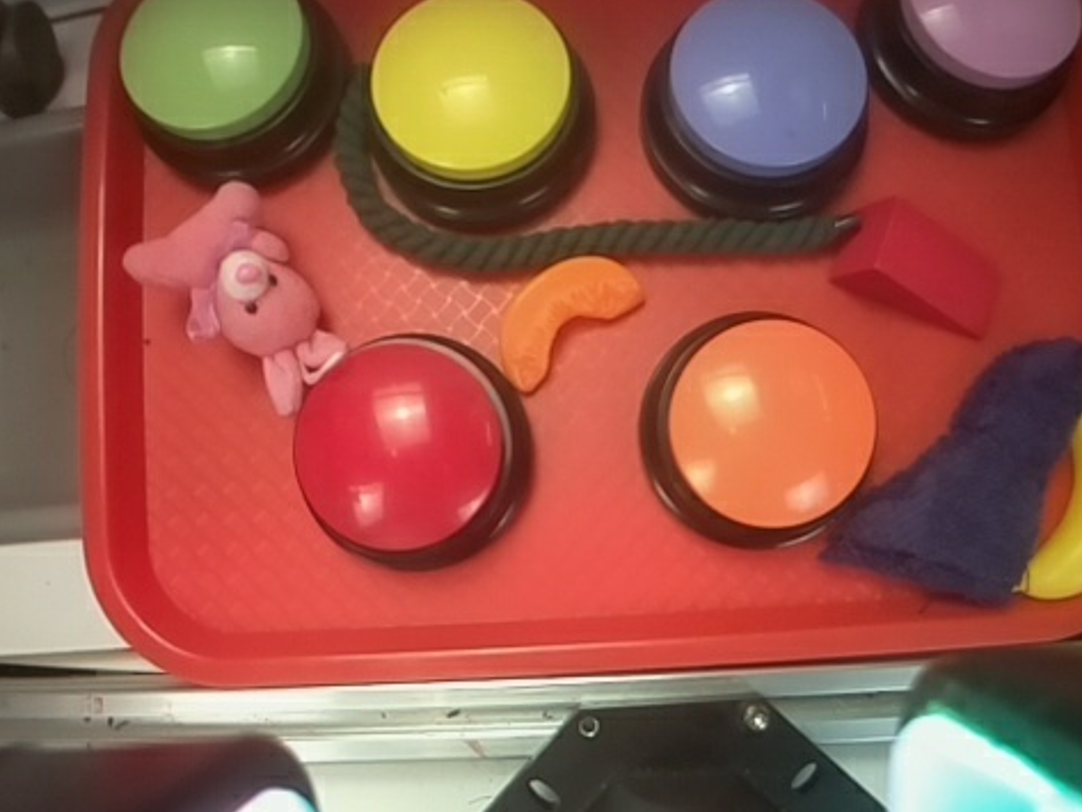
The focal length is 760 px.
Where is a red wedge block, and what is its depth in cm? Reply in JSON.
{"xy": [911, 264], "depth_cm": 27.2}
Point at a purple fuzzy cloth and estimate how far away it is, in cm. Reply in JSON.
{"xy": [980, 474], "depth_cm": 26.1}
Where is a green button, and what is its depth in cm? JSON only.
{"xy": [216, 56], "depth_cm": 25.3}
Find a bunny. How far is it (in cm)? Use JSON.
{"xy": [239, 289], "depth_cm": 25.3}
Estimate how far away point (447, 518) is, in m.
0.256
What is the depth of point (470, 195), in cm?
26.8
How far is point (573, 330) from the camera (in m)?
0.285
